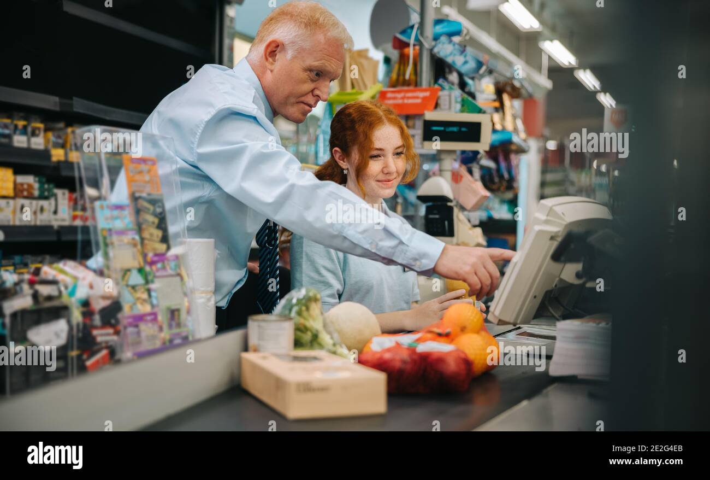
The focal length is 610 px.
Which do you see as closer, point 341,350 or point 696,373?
point 696,373

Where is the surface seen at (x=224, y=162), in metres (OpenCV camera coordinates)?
(-0.37, -0.22, 1.74)

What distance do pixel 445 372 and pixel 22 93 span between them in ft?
9.50

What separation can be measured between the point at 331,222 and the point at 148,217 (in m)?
0.51

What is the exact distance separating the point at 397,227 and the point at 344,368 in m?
0.52

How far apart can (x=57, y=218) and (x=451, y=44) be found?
8.45ft

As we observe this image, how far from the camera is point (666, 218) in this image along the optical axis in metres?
1.03

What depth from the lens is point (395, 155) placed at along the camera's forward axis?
101 inches

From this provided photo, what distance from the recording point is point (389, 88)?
369 cm

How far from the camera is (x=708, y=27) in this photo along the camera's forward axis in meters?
1.07

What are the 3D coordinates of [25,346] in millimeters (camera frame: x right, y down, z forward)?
(-553, 180, 1027)

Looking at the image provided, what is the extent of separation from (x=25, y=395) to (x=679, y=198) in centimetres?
111

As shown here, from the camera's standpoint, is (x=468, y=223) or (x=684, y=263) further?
(x=468, y=223)

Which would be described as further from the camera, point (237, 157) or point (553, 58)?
point (553, 58)

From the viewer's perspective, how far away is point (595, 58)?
1.00m

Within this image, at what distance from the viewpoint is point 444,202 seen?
129 inches

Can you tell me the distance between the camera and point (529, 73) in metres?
12.1

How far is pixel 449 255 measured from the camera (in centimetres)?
154

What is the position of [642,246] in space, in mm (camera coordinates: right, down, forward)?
(481, 11, 1023)

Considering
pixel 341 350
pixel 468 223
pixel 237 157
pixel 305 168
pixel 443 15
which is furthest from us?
pixel 443 15

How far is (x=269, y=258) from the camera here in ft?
7.02

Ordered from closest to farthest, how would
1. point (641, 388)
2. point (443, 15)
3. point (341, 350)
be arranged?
point (641, 388), point (341, 350), point (443, 15)
